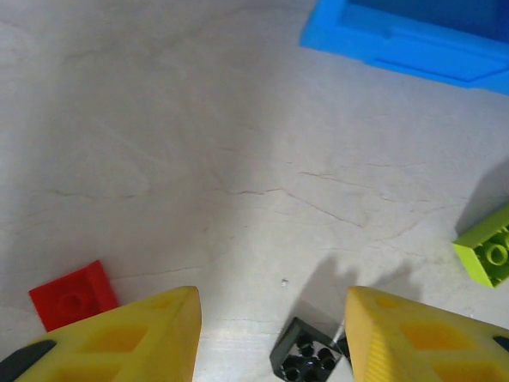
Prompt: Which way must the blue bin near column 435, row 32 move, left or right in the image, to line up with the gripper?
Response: left

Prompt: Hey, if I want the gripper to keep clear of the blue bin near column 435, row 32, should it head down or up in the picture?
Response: down

